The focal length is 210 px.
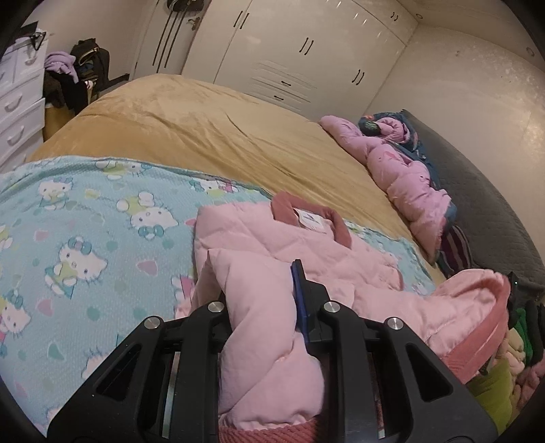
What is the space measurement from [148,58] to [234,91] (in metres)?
1.990

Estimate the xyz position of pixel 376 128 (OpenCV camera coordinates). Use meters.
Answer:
(0.759, -0.640, 1.299)

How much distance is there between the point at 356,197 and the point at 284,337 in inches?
34.23

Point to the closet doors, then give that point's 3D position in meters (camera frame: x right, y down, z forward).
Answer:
(290, 51), at (0.196, -1.851, 1.804)

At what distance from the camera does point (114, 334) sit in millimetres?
186

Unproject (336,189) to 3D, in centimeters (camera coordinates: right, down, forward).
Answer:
(25.8, -11.1, 81.2)

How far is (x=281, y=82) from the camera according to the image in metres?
2.093

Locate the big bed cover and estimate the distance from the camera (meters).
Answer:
(204, 129), 0.674 meters

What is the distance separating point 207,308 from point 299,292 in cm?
4.2

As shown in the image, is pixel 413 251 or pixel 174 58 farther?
pixel 174 58

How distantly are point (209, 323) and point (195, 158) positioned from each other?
531mm

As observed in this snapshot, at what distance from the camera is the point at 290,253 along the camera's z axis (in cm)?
34.4

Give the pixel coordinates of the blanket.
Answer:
[85, 238]

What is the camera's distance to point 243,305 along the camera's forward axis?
78mm

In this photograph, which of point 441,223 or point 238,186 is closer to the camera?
point 238,186

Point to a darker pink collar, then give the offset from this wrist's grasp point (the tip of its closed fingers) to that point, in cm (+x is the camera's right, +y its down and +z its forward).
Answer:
(342, 230), offset (18.1, 0.0, 39.3)

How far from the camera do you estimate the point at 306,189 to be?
669 mm

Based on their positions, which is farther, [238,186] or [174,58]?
[174,58]

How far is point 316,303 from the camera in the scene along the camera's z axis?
0.087 m

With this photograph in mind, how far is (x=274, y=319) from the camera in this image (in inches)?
2.85

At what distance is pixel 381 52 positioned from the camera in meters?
1.807
